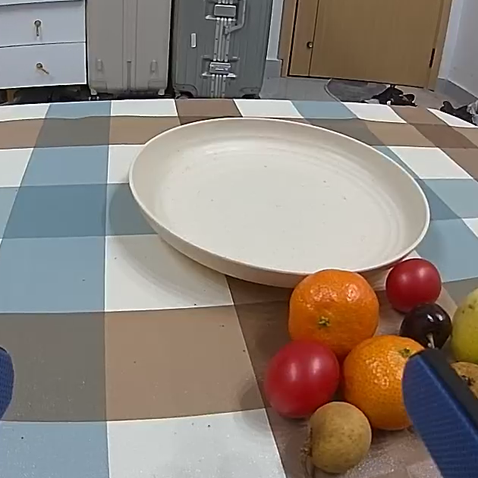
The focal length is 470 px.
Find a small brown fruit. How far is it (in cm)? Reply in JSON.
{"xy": [477, 372], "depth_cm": 16.9}
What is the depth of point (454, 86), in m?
2.404
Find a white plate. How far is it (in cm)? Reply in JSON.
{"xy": [266, 201], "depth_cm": 32.2}
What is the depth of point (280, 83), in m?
2.193
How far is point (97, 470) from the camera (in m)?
0.156
